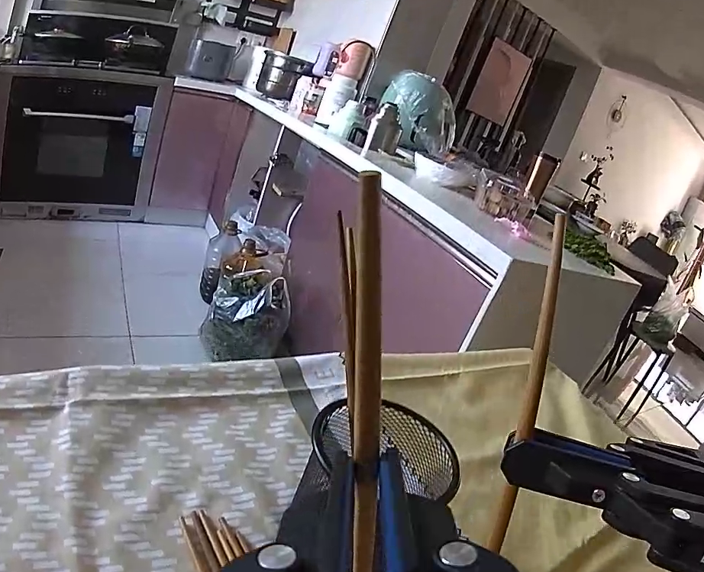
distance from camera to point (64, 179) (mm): 2023
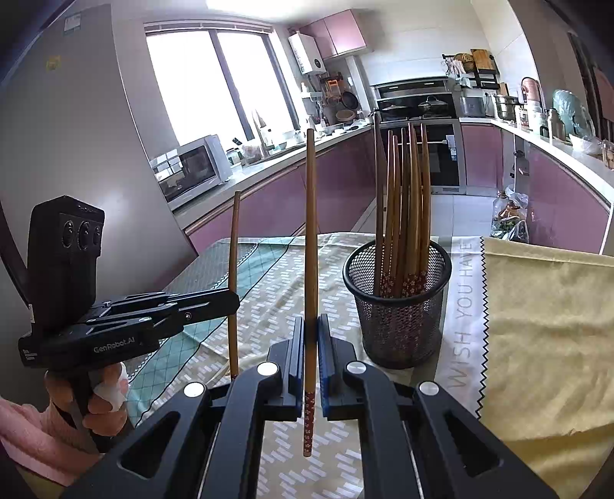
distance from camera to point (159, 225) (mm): 575
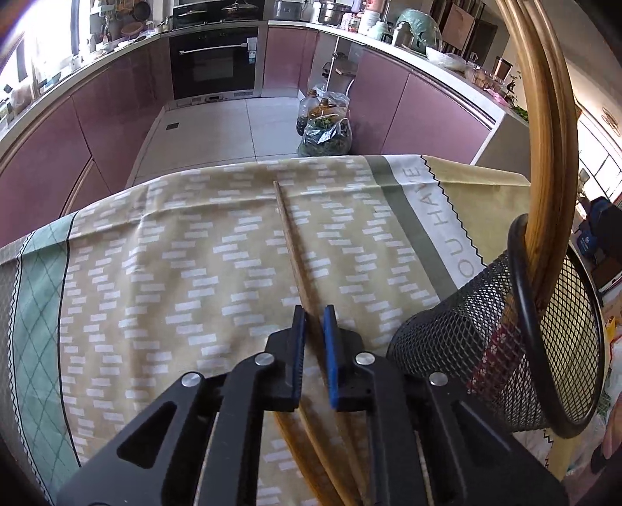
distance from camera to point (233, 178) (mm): 169
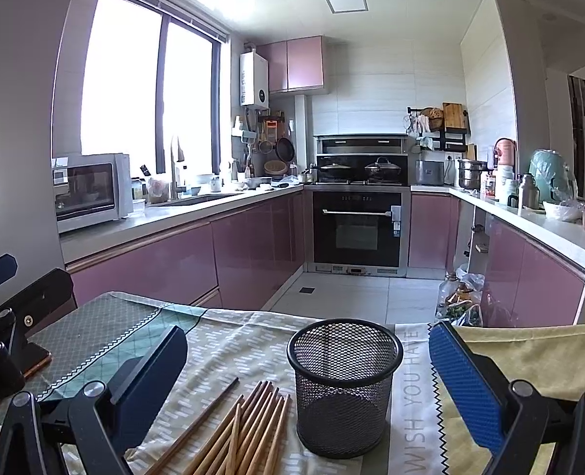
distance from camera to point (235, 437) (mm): 221
